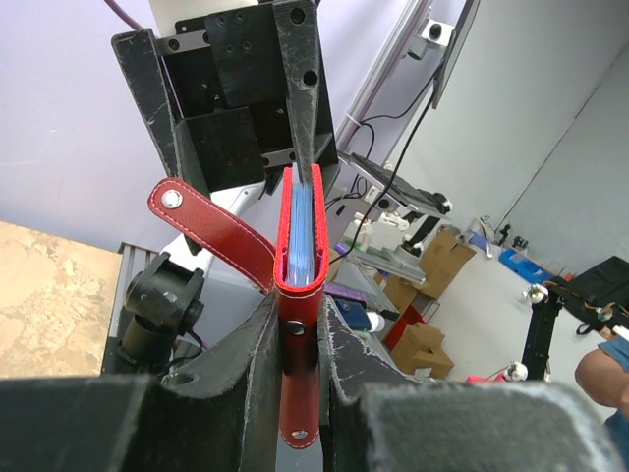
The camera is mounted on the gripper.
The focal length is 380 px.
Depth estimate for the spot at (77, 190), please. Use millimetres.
~669 millimetres

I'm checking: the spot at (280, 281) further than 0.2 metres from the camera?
no

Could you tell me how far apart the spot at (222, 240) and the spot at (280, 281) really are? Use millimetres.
~65 millimetres

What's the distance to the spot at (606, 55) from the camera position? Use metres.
~2.655 metres

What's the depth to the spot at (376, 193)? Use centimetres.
~90.6 centimetres

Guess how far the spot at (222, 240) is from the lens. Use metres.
~0.166 metres

